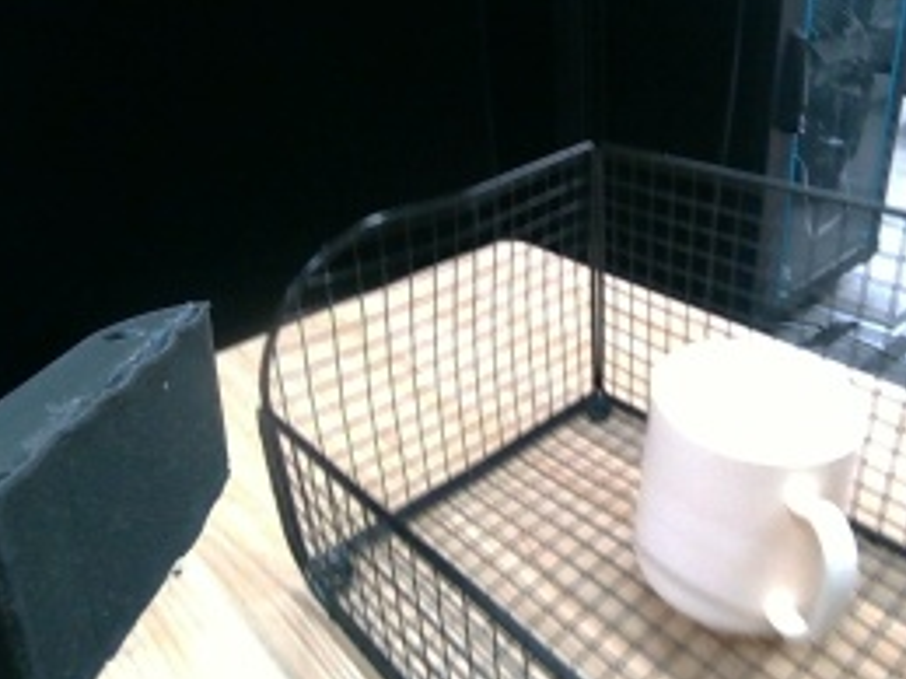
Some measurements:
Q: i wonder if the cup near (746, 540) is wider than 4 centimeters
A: Yes.
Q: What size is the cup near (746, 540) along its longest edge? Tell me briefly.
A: Roughly 11.6 centimeters.
